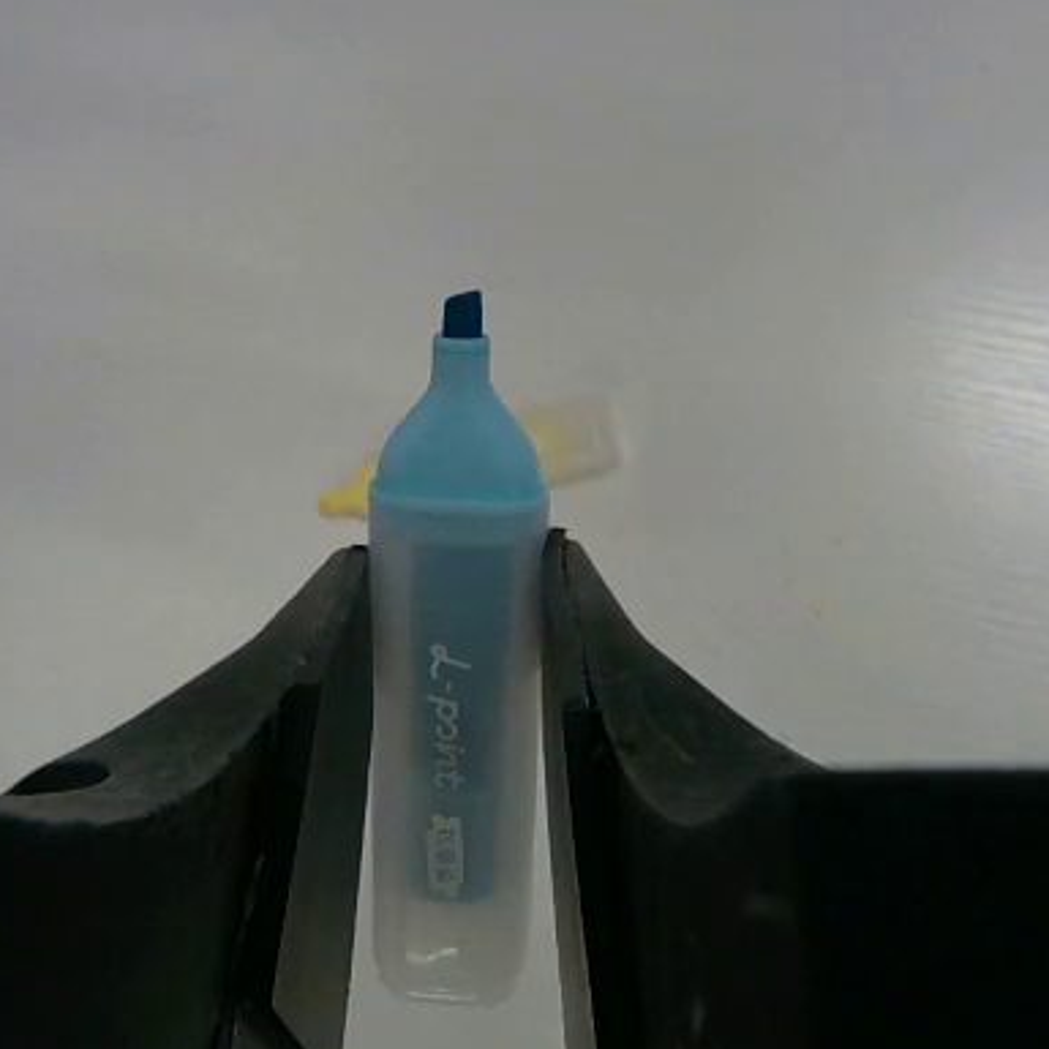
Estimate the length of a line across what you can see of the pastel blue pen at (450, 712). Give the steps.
Real size ~ 9.8 cm
Opposite edges: (439, 998), (467, 295)
Size in the image = sqrt((467 - 439)**2 + (998 - 295)**2) = 704 px
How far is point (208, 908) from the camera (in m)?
0.060
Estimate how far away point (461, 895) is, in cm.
14.6
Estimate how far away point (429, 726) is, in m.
0.140
